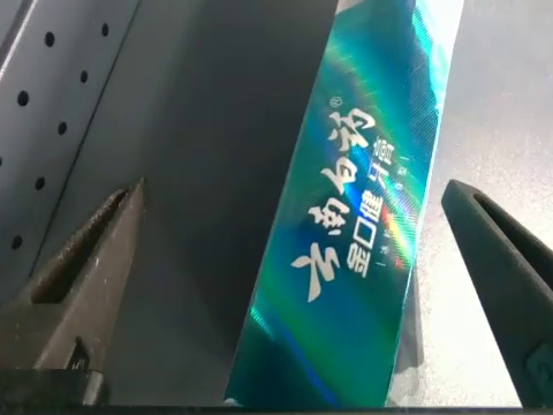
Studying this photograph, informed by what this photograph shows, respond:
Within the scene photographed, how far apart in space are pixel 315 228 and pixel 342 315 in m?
0.022

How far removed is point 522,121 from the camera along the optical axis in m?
0.152

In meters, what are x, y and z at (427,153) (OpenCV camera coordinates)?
(0.041, -0.014, 0.103)

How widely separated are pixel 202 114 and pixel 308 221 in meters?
0.087

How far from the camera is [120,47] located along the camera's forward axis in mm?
175

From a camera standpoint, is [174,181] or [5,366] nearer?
[5,366]

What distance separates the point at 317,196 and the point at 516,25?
0.134 metres

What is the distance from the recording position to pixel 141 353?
5.44 inches

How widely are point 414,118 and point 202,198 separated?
0.086m

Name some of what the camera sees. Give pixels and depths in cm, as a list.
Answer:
- teal box (358, 231): 9.7 cm

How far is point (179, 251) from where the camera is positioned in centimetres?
14.7

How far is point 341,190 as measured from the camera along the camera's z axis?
3.91 inches

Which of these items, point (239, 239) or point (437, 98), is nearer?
point (437, 98)

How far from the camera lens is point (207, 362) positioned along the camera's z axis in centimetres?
13.6

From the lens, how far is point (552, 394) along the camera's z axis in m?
0.079

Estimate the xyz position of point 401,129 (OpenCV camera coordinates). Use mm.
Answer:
(34, -21, 103)

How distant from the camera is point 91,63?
0.158m

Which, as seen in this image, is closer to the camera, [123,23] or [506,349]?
[506,349]
